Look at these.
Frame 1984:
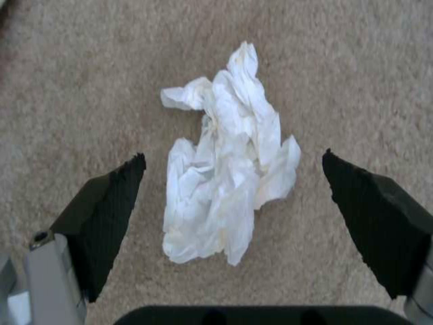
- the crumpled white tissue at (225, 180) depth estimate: 12 cm
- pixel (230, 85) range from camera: 12 cm
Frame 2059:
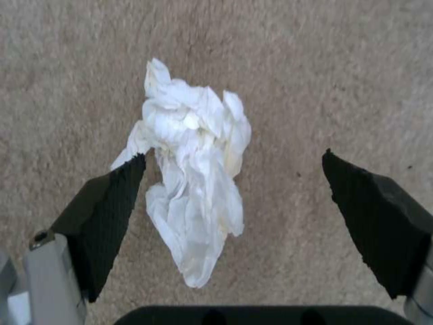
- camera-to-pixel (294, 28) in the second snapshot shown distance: 15 cm
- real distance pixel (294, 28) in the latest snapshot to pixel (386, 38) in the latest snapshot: 6 cm
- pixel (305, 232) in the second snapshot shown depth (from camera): 14 cm
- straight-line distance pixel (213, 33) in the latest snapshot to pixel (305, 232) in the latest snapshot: 12 cm
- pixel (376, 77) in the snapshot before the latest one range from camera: 14 cm
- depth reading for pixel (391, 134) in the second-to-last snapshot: 14 cm
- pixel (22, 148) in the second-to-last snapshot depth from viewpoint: 14 cm
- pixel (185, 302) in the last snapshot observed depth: 14 cm
